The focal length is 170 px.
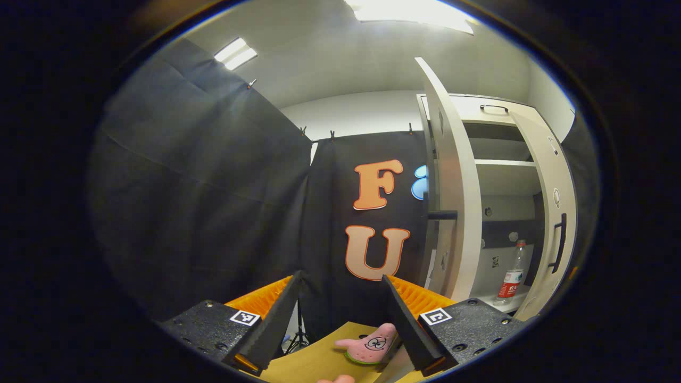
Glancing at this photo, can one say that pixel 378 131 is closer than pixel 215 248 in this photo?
No

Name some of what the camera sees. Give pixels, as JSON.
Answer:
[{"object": "clear bottle", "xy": [512, 274]}, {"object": "pink starfish plush", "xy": [370, 343]}, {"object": "wooden table", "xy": [314, 361]}]

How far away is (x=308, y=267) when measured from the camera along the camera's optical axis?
78.7 cm

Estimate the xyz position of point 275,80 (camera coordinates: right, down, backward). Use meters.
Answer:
(-0.808, -1.642, -1.596)

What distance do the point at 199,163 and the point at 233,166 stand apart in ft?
0.480

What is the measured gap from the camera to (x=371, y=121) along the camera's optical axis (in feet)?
5.120

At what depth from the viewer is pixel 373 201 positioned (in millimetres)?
863

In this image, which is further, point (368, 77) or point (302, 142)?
point (368, 77)

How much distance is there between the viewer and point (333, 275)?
81.6 cm

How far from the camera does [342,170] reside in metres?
1.003

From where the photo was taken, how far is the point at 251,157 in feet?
2.060

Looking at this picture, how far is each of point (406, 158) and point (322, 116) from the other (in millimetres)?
1422

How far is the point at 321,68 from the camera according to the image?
4.660 ft

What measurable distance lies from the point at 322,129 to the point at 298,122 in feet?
1.590

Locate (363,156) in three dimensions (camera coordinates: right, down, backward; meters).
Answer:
(0.142, -0.258, -0.987)

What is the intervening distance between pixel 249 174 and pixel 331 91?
1900 mm

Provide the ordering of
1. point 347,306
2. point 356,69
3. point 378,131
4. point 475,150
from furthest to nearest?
point 356,69 → point 378,131 → point 347,306 → point 475,150

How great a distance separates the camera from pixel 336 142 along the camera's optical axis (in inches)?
44.05
